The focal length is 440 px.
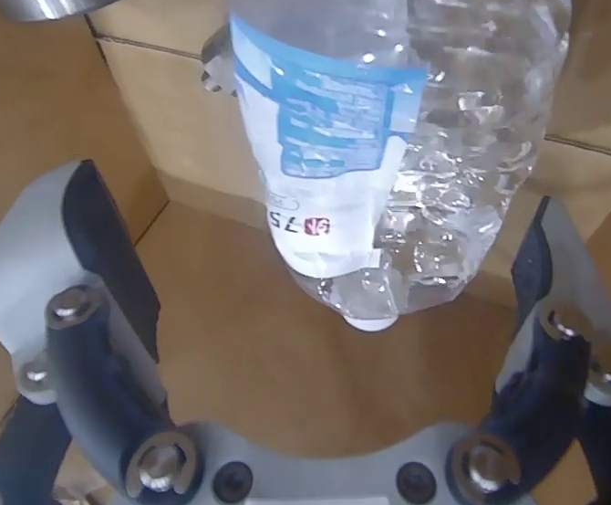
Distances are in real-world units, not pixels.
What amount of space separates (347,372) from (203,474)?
16.3 centimetres

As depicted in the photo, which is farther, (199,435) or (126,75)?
(126,75)

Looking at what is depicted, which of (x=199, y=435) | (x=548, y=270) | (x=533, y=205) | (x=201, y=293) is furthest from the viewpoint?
(x=201, y=293)

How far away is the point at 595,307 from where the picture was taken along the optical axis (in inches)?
3.52

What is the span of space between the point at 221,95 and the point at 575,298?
0.155 meters

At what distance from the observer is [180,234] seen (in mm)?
264

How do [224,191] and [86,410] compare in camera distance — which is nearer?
[86,410]

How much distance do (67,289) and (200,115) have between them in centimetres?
13.5

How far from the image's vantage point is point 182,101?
198 mm

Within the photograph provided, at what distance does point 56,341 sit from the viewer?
7.9 centimetres

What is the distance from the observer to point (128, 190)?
240 millimetres

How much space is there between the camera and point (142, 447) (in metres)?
0.067

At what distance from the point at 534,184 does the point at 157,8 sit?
161 mm

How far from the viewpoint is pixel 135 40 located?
17.6cm

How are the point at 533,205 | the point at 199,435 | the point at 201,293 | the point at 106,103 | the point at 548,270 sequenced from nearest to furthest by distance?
1. the point at 199,435
2. the point at 548,270
3. the point at 533,205
4. the point at 106,103
5. the point at 201,293

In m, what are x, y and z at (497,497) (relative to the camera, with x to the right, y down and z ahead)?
(0.026, 0.033, 0.062)

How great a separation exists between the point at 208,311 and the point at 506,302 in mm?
159

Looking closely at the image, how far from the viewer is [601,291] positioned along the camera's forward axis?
0.301 ft

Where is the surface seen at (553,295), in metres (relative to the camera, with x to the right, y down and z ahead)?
(0.052, 0.009, 0.091)

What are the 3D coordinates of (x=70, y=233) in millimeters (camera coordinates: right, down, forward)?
(-49, -4, 94)

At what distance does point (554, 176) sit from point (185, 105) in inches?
6.34

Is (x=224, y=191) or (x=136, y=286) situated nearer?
(x=136, y=286)

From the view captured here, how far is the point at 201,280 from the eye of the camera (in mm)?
250
